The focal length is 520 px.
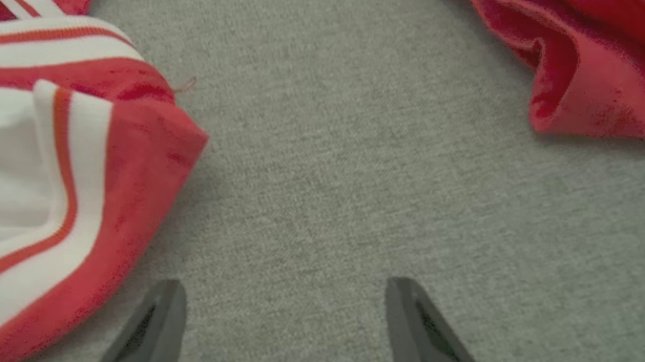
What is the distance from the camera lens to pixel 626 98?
145 millimetres

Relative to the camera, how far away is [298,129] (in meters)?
0.160

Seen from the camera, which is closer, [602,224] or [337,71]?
[602,224]

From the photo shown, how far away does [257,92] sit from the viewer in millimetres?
172

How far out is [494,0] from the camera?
7.13 inches

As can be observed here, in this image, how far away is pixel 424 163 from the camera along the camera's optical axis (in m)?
0.151

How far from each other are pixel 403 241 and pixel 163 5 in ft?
0.463

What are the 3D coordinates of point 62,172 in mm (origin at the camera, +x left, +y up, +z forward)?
(59, 2, 113)

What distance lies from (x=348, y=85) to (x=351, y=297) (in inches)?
2.99

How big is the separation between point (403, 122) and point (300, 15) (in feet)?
0.221

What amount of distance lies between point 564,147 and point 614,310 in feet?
0.164

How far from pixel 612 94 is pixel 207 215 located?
0.360 feet

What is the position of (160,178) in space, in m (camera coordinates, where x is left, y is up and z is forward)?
(0.038, 0.001, 0.119)

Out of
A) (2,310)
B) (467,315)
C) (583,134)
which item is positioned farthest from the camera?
(583,134)

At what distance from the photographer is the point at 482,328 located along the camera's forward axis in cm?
12.1

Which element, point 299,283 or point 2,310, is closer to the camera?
point 2,310

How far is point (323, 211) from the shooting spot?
0.140m

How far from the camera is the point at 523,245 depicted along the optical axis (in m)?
0.135

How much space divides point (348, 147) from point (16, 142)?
3.45 inches

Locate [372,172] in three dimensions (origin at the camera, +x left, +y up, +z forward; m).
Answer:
(-0.014, 0.002, 0.149)

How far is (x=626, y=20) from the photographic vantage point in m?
0.158

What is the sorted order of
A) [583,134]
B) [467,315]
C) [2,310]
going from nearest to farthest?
1. [2,310]
2. [467,315]
3. [583,134]

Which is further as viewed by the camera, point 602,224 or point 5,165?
point 602,224
